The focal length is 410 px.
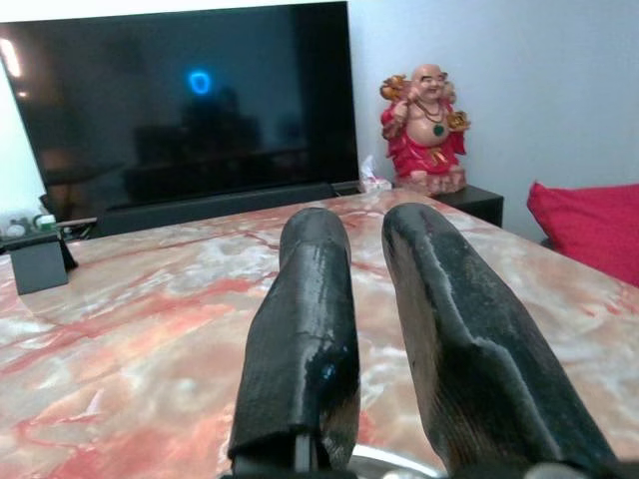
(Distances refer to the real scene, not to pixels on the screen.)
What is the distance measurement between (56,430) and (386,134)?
4.085 ft

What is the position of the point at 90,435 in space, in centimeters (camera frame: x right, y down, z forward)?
(-17.5, 15.2, 30.2)

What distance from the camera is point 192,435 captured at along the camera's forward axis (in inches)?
11.45

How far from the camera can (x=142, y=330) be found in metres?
0.438

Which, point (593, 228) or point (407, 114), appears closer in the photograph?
point (593, 228)

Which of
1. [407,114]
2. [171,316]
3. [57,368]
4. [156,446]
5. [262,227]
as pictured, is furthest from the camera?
[407,114]

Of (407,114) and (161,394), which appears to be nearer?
(161,394)

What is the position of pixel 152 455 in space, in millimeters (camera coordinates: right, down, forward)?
(-118, 153, 278)

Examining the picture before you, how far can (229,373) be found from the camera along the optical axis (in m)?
0.354

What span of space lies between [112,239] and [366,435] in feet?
2.283

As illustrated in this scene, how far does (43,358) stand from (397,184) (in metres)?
1.261

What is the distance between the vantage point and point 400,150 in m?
1.447

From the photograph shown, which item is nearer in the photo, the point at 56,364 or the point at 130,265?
the point at 56,364

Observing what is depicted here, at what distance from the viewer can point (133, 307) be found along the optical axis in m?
0.495

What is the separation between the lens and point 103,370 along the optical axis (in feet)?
1.240

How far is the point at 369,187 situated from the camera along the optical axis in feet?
4.876

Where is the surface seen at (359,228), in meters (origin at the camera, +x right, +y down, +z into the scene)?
(0.069, -0.014, 0.690)

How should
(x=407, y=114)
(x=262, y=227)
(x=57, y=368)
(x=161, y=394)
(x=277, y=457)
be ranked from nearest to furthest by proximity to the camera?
1. (x=277, y=457)
2. (x=161, y=394)
3. (x=57, y=368)
4. (x=262, y=227)
5. (x=407, y=114)

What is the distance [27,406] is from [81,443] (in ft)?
0.287

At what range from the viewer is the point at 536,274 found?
1.532ft

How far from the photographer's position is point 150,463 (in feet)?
0.892

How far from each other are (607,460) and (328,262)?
2.30 inches

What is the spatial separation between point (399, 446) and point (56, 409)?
0.283m
